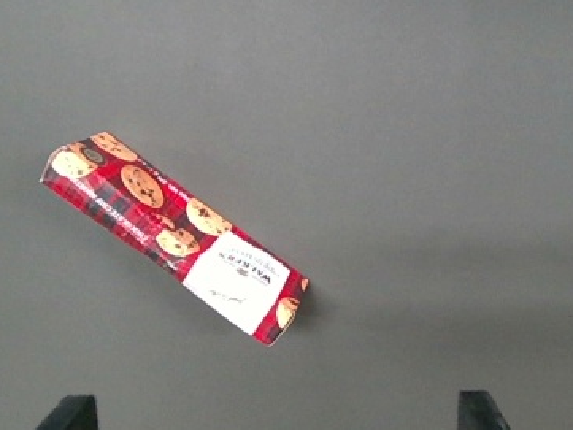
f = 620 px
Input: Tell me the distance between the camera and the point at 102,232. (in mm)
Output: 568
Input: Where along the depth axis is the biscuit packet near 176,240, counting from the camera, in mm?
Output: 499
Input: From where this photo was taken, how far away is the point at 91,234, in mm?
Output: 568
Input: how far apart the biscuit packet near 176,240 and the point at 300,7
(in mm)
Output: 222
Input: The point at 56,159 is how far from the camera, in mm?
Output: 488
